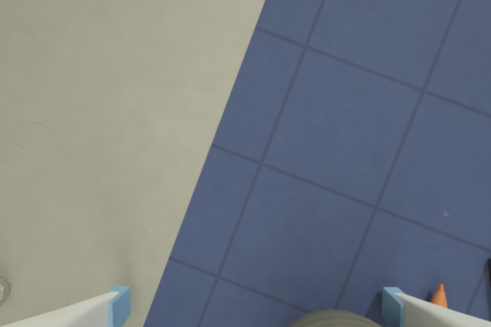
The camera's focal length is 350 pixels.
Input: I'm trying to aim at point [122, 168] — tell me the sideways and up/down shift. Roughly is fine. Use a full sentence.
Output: Lining the jaws up with point [122, 168] requires a translation of 59 millimeters to the left and 57 millimeters up.
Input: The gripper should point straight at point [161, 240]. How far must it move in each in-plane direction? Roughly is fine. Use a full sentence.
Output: The gripper is lined up with point [161, 240] once it moves 42 millimeters to the left and 25 millimeters up.
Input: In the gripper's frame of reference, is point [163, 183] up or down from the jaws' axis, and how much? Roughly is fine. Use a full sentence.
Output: Viewed through the wrist-mounted camera, point [163, 183] is displaced vertically from the gripper's boresight by 50 millimeters up.
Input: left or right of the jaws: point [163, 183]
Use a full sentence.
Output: Relative to the gripper, point [163, 183] is on the left.
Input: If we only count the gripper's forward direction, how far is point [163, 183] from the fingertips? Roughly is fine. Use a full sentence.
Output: The forward distance from the fingertips along the tool axis to point [163, 183] is 7 millimeters.
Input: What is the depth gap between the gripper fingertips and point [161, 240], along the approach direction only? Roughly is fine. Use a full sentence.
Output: In the pointing direction, the distance still to close between the jaws and point [161, 240] is 6 millimeters.
